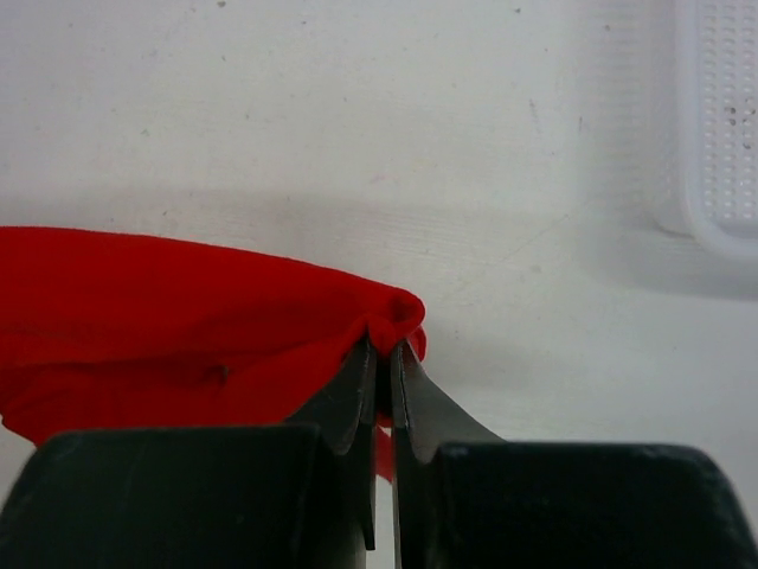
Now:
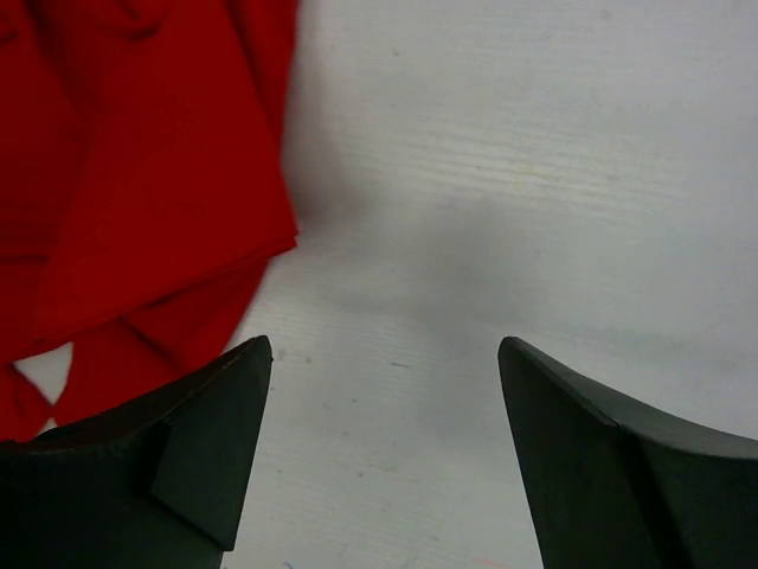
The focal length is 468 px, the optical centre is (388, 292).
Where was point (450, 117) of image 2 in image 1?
[376, 132]
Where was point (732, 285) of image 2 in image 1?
[531, 221]
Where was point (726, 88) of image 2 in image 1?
[514, 121]
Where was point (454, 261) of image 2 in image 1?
[379, 211]
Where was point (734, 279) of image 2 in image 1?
[532, 217]
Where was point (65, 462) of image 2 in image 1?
on the gripper
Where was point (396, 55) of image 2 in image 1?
[345, 99]
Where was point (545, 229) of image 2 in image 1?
[430, 192]
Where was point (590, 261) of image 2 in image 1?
[456, 209]
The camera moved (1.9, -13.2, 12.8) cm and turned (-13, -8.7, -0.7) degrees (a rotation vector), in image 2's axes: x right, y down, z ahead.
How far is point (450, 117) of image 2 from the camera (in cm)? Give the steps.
Same point in image 1: (376, 132)
Lens distortion: small
With the camera's turn undone = (376, 132) rotated by (13, 8.7, 0.7) degrees = (453, -1)
Disparity in y = -1 − 117 = -118 px
Pixels from centre = -1 − 292 = -293 px
Depth = (focal length × move down − pixels from centre × move ahead) / disparity = (468 × (-13.2) − (-293) × 12.8) / (-118) = (-6177.6 − (-3750.4)) / (-118) = -2427.2 / (-118) = 20.6 cm
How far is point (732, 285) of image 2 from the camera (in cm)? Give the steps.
Same point in image 1: (531, 221)
Lens distortion: small
With the camera's turn undone = (531, 221) rotated by (13, 8.7, 0.7) degrees = (628, 100)
Disparity in y = 100 − 285 = -185 px
Pixels from centre = 100 − 292 = -192 px
Depth = (focal length × move down − pixels from centre × move ahead) / disparity = (468 × (-13.2) − (-192) × 12.8) / (-185) = (-6177.6 − (-2457.6)) / (-185) = -3720 / (-185) = 20.1 cm
